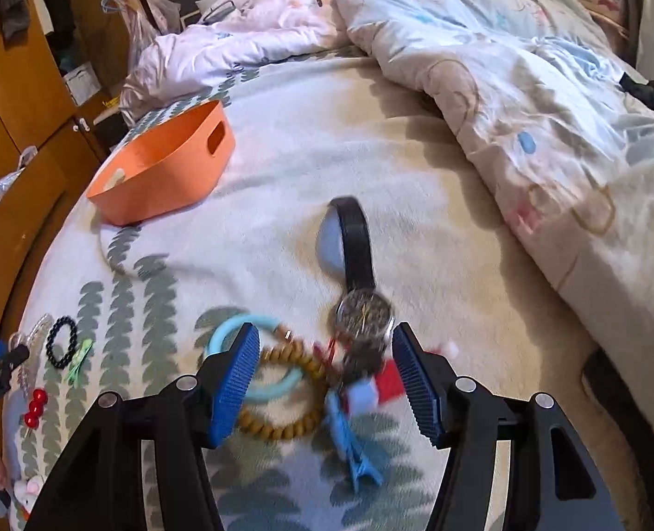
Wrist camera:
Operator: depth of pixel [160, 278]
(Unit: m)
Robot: 0.22 meters
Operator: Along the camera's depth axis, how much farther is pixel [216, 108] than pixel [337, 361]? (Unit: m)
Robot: 0.11 meters
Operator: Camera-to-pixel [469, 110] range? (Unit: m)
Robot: 0.21 meters
